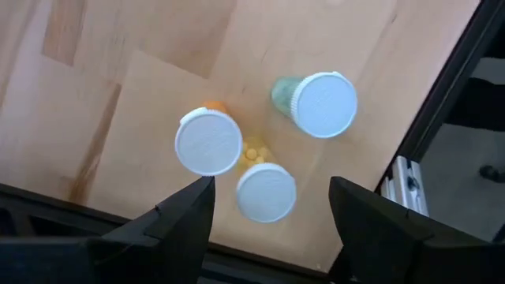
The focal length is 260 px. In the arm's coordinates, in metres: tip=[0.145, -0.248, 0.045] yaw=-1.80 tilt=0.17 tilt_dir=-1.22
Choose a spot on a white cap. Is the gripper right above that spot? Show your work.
White cap: pixel (267, 185)
Going straight down, the gripper lands at: (271, 177)
Gap right in the image: about -0.002 m
Gap up in the image: about -0.005 m
Image right, in the arm's axes = (cos(yaw), sin(yaw)) = (cos(-1.80), sin(-1.80)) = (-0.227, -0.974)
Image up, in the arm's axes = (-sin(yaw), cos(yaw)) = (0.974, -0.227)
Move = gap right * image right + gap up * image up = -0.002 * (-0.227, -0.974) + (-0.005) * (0.974, -0.227) = (-0.004, 0.003) m
New position = tip + move = (0.145, -0.248) + (-0.004, 0.003) = (0.141, -0.245) m
Distance to move = sqrt((-0.004)^2 + 0.003^2) = 0.005 m
Lined up (within 0.02 m)? 0.005 < 0.02, so yes
